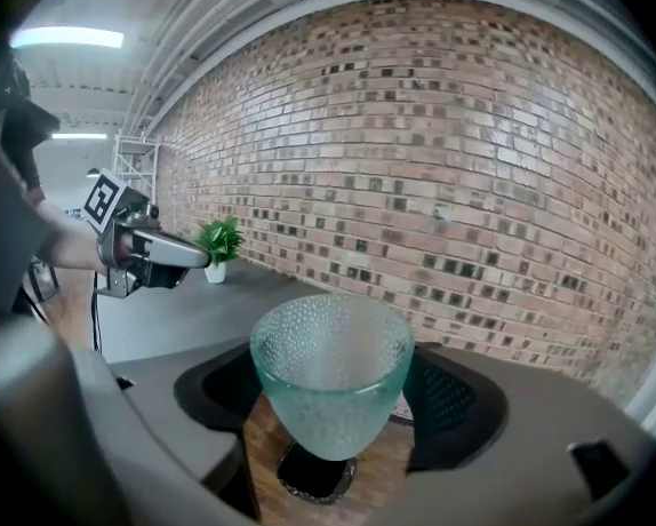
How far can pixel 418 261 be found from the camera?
0.580m

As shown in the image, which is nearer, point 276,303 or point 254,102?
point 276,303

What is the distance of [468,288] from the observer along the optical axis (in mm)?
518

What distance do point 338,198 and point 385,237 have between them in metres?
0.241

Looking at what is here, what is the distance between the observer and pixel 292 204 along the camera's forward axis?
76.2cm

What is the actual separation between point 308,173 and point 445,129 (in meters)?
0.560

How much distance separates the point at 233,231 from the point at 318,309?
0.695m

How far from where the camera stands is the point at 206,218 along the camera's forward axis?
1134 mm

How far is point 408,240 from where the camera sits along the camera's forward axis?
0.580 meters

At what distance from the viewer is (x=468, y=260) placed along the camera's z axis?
0.499m

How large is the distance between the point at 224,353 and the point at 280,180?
33.20 inches

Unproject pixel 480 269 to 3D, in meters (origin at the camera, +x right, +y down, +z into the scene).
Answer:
(0.534, 0.027, 0.484)

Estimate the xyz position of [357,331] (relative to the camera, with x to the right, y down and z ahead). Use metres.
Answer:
(0.017, 0.040, 0.096)

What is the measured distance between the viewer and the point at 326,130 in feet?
1.992

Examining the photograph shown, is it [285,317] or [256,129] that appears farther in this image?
[256,129]

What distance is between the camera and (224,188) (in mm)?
962

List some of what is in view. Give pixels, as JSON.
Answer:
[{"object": "cup", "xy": [333, 368]}]

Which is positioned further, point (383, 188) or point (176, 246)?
point (383, 188)
